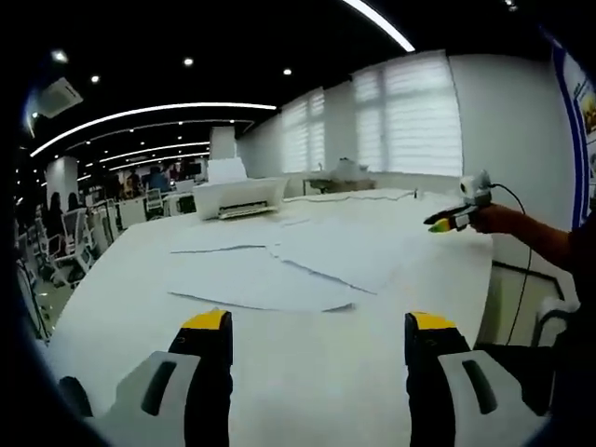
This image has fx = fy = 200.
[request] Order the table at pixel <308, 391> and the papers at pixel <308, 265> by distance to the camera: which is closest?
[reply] The table.
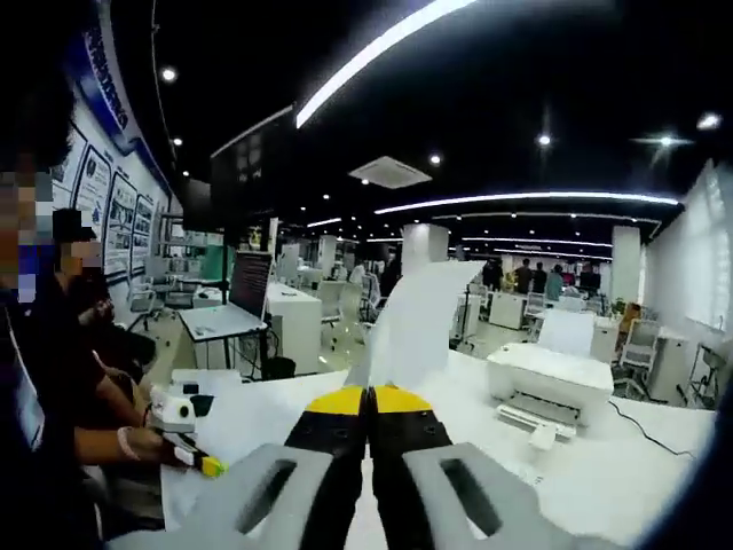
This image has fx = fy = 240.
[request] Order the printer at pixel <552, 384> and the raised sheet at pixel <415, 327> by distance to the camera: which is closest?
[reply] The raised sheet.
